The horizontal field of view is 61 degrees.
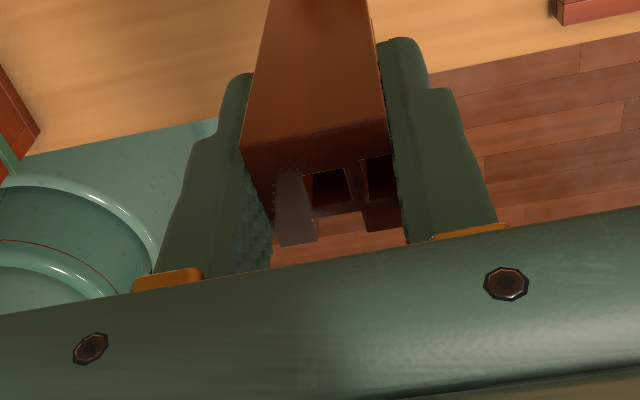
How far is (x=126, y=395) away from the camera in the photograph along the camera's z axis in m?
0.06

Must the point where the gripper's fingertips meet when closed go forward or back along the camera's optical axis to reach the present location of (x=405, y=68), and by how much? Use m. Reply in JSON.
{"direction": "back", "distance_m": 0.024}

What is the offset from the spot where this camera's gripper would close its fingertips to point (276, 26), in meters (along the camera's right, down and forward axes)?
(-0.014, -0.018, 0.002)

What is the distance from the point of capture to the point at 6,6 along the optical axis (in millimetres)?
336

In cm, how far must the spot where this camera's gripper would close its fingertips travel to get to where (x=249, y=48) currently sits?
21.9

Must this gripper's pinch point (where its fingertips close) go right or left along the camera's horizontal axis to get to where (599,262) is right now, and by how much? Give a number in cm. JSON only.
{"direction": "right", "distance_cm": 2.8}

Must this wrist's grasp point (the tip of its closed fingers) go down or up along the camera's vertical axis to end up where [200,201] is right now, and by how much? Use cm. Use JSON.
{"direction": "down", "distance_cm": 3.1}

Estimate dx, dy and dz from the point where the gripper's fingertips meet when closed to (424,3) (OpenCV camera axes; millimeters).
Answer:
(62, -90, 183)

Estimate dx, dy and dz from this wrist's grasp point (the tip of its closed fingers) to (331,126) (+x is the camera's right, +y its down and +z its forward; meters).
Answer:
(0.000, 0.017, -0.044)

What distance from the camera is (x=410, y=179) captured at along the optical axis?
0.10m

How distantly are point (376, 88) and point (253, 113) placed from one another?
0.088ft

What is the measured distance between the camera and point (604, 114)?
127.9 cm

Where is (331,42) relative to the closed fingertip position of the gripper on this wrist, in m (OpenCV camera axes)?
(0.001, -0.008, -0.015)

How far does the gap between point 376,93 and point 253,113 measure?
0.088 ft

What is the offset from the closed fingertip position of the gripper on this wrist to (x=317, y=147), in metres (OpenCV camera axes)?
(-0.002, 0.020, -0.041)

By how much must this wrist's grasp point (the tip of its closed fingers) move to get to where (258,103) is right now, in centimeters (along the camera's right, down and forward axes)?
(-1.6, 1.0, -3.0)

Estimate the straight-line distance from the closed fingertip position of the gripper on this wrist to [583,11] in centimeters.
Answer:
23.7

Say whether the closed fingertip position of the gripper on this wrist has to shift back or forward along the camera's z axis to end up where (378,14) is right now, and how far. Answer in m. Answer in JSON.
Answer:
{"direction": "forward", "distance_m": 0.188}

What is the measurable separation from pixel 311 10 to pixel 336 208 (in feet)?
0.22

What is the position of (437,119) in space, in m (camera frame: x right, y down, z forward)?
(0.023, -0.016, 0.107)
